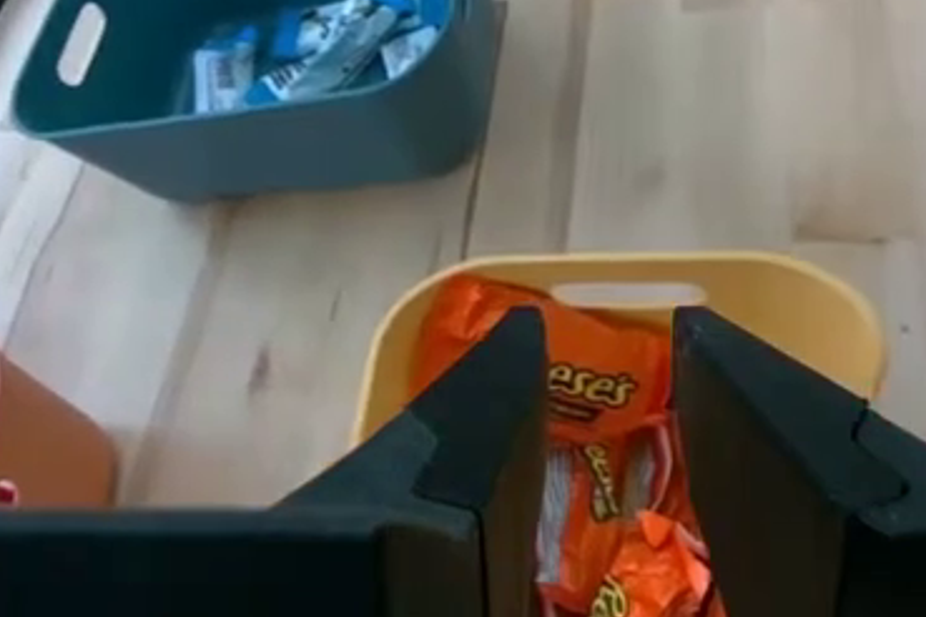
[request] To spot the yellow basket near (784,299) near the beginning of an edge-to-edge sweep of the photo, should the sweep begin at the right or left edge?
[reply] Right.
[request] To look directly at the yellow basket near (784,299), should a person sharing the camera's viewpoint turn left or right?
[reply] Right.
